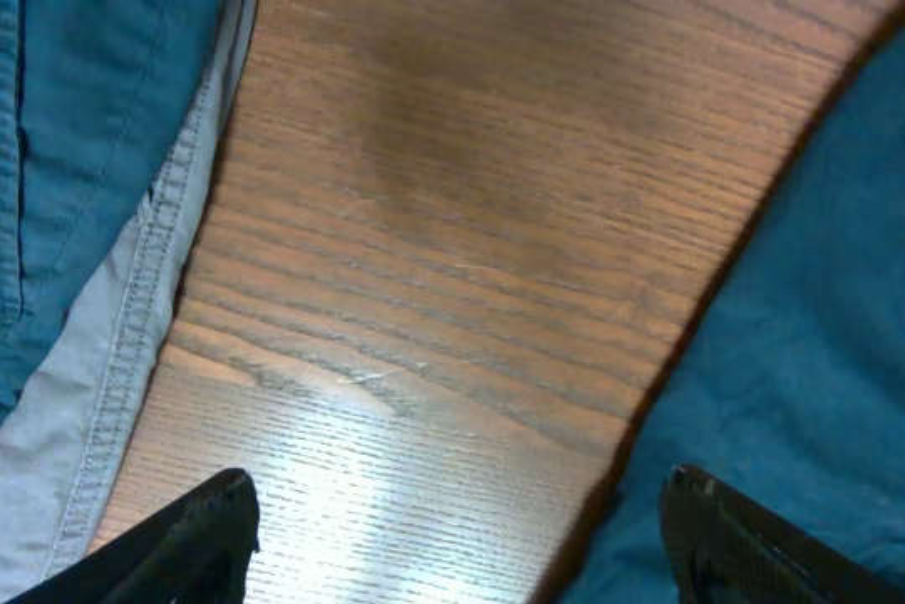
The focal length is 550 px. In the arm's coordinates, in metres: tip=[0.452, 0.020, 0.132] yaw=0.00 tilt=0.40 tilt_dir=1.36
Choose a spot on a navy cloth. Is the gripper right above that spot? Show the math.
Navy cloth: at (827, 400)
Where the gripper would land: (429, 358)
Error right in the image ~ 0.182 m
Error up in the image ~ -0.019 m
Image right, in the arm's axes = (cos(yaw), sin(yaw)) = (cos(0.00), sin(0.00)) = (1.000, 0.000)
Image up, in the arm's axes = (-sin(yaw), cos(yaw)) = (0.000, 1.000)
Move = error right * image right + error up * image up = 0.182 * (1.000, 0.000) + (-0.019) * (0.000, 1.000) = (0.182, -0.019) m
New position = tip + move = (0.452, 0.020) + (0.182, -0.019) = (0.634, 0.001) m
Length of the move = sqrt(0.182**2 + (-0.019)**2) = 0.183 m
Lined up (within 0.02 m)? 0.183 >= 0.02, so no
